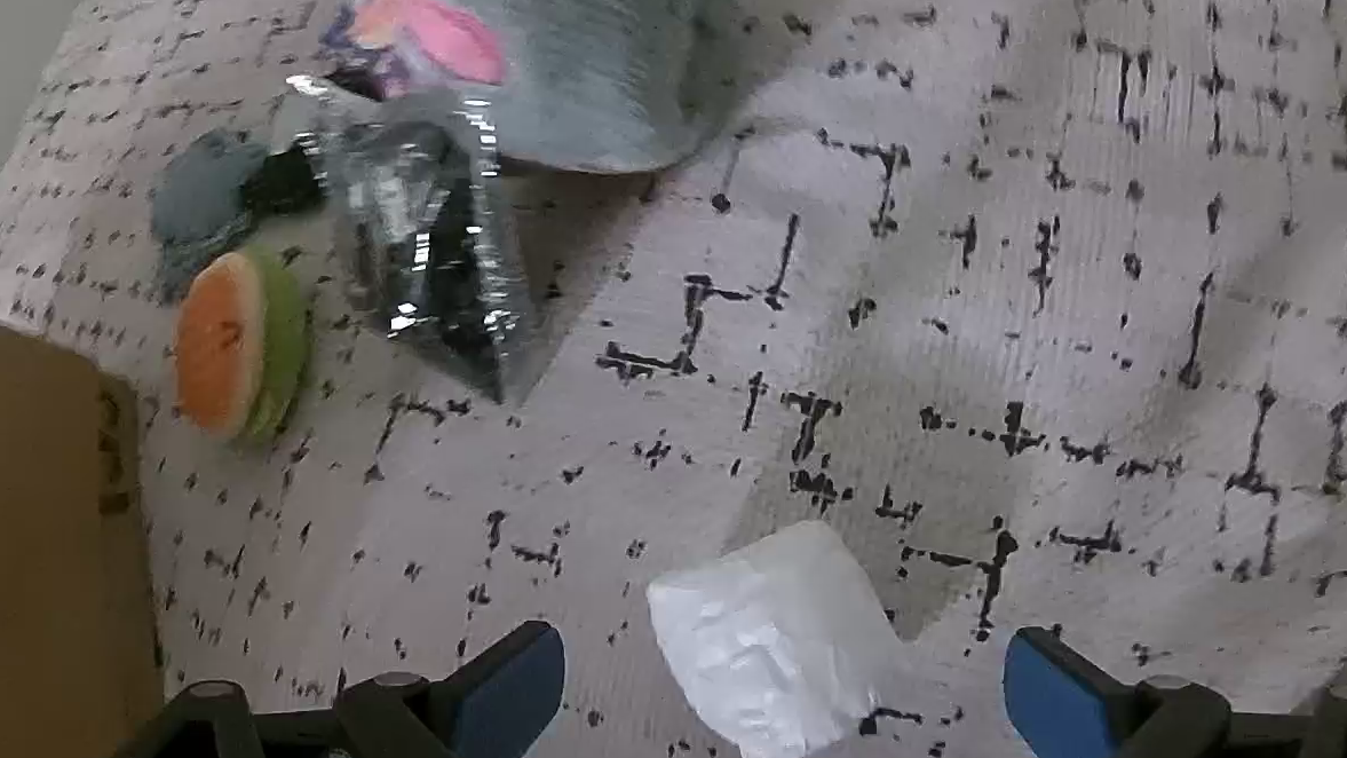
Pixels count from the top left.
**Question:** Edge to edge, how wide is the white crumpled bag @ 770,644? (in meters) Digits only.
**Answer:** 0.043

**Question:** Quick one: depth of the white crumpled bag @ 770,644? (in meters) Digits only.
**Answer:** 0.156

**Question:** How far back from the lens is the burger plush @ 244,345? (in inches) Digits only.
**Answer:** 8.3

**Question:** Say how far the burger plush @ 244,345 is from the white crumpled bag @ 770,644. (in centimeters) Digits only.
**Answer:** 17.5

